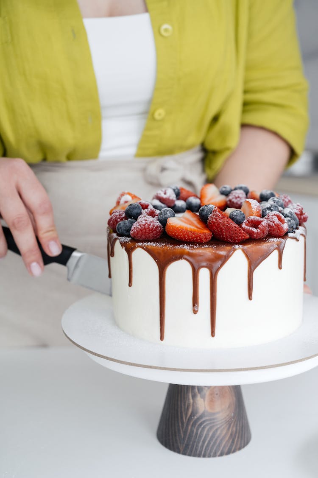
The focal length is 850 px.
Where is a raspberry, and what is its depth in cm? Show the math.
Position in the image: (146, 228)
Edges: (130, 230), (162, 226)
Apparent span = √((162 − 130)² + (230 − 226)²) = 32 px
Actual span ≈ 2.7 cm
Depth = focal length × actual span / apparent span = 850 × 2.7 / 32 = 71.7 cm
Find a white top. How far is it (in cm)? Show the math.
Position in the image: (123, 79)
Edges: (122, 16), (123, 155)
Apparent span = √((123 − 122)² + (155 − 16)²) = 139 px
Actual span ≈ 15.2 cm
Depth = focal length × actual span / apparent span = 850 × 15.2 / 139 = 92.9 cm
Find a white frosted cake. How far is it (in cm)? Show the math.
Position in the image: (207, 274)
Edges: (109, 271), (303, 277)
Apparent span = √((303 − 109)² + (277 − 271)²) = 194 px
Actual span ≈ 16.5 cm
Depth = focal length × actual span / apparent span = 850 × 16.5 / 194 = 72.3 cm
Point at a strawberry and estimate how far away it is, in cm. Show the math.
Position in the image: (188, 228)
Edges: (166, 223), (211, 233)
Apparent span = √((211 − 166)² + (233 − 223)²) = 46 px
Actual span ≈ 3.9 cm
Depth = focal length × actual span / apparent span = 850 × 3.9 / 46 = 72.1 cm
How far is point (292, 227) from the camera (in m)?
0.76
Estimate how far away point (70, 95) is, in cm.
91.6
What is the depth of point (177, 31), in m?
0.93
